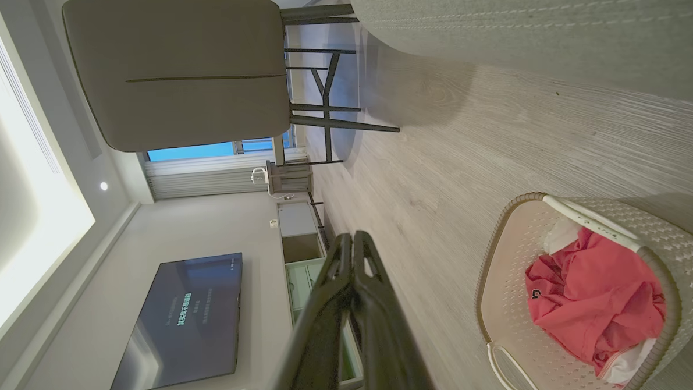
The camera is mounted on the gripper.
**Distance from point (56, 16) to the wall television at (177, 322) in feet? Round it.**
10 feet

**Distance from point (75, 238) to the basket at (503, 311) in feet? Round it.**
12 feet

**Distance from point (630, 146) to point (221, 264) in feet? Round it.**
9 feet

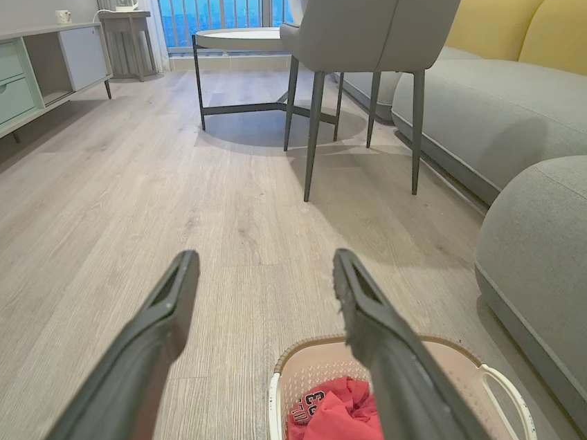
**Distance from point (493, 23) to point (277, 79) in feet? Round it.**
5 feet

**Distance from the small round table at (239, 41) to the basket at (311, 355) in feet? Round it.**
4 feet

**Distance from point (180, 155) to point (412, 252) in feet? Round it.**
4 feet

